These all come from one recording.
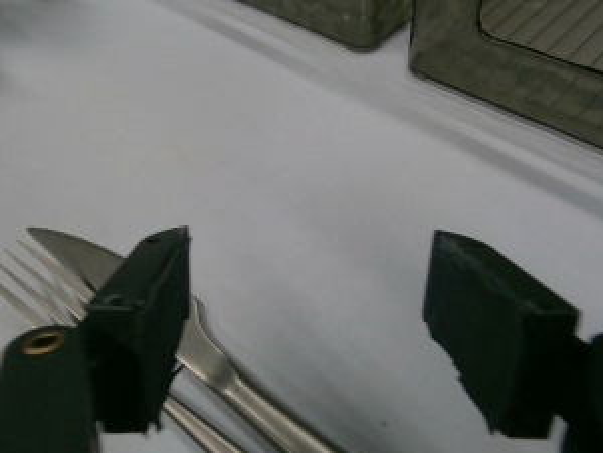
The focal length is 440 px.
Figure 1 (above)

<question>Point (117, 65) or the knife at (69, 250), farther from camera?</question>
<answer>point (117, 65)</answer>
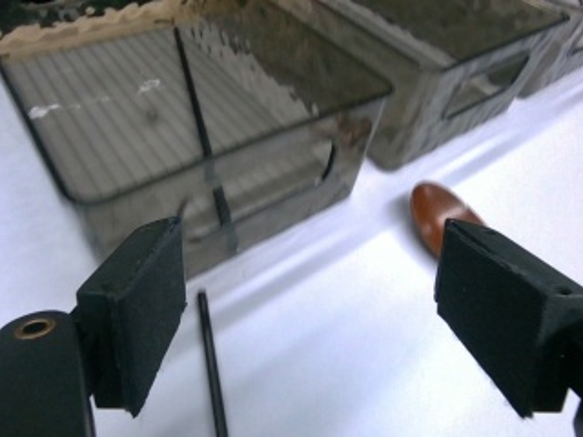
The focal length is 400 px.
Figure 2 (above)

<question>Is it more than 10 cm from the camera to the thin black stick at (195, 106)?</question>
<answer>yes</answer>
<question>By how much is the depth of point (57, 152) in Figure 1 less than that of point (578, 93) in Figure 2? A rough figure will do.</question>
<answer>16 cm</answer>
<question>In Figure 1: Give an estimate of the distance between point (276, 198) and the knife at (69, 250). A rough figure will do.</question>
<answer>about 9 cm</answer>
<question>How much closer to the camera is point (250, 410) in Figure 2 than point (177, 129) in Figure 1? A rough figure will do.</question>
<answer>5 cm</answer>
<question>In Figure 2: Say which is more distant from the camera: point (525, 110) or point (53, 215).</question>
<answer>point (525, 110)</answer>
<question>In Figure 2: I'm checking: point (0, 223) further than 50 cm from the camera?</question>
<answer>no</answer>
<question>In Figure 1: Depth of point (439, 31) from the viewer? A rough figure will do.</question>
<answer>about 20 cm</answer>
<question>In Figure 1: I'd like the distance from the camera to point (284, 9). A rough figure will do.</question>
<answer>about 26 cm</answer>
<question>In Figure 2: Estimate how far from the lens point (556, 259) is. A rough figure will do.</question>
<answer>about 24 cm</answer>
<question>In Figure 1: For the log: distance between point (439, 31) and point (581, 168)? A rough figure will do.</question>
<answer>about 8 cm</answer>
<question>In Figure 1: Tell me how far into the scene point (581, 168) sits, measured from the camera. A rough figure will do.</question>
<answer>about 18 cm</answer>
